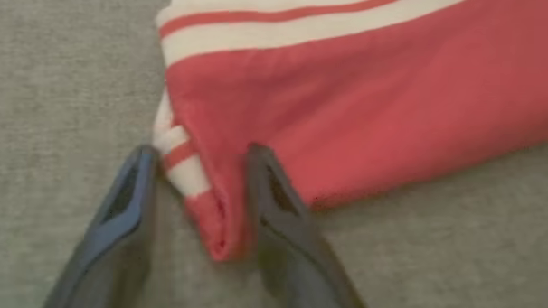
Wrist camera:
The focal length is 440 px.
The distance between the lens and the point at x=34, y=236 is 3.3 inches.
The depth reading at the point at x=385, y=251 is 4.0 inches.
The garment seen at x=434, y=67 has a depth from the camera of 5.2 inches.
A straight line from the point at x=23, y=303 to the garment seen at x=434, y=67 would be 4.7 inches long.
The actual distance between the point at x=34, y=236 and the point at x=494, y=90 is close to 4.8 inches.
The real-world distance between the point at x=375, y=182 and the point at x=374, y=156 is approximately 0.3 inches.
